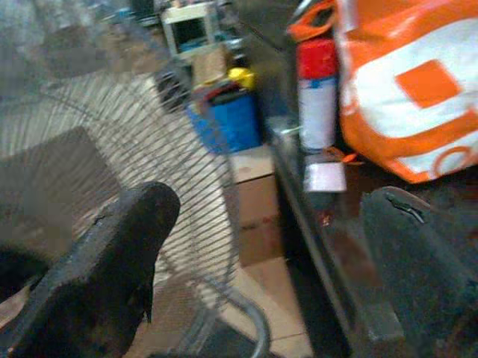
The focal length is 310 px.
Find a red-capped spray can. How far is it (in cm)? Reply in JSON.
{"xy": [317, 66], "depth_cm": 48.7}
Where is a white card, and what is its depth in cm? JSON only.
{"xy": [324, 177], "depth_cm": 50.6}
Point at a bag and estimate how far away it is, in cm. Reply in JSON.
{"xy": [408, 51], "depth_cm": 37.2}
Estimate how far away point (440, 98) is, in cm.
38.7
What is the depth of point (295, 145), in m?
0.619
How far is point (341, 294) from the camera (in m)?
0.365
